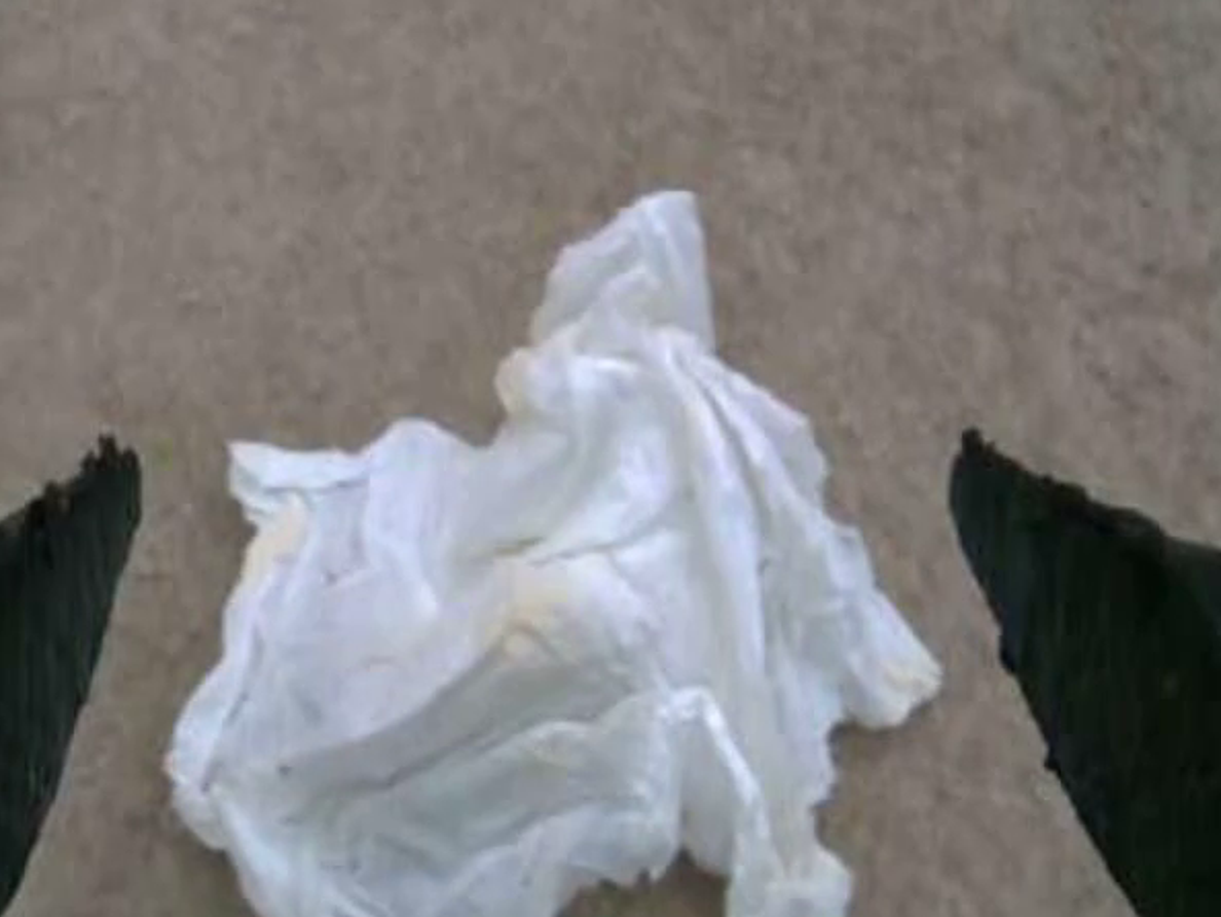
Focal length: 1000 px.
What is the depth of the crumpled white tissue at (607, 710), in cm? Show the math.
Physical size ≈ 11.2 cm
Endpoints: (247, 901), (875, 570)
Size in pixels = √((875 − 247)² + (901 − 570)²) = 710 px
Distance = focal length × physical size ÷ size in pixels = 1000 × 11.2 ÷ 710 = 15.8 cm
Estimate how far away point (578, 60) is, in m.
0.219
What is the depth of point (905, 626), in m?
0.174
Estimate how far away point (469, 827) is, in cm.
15.3
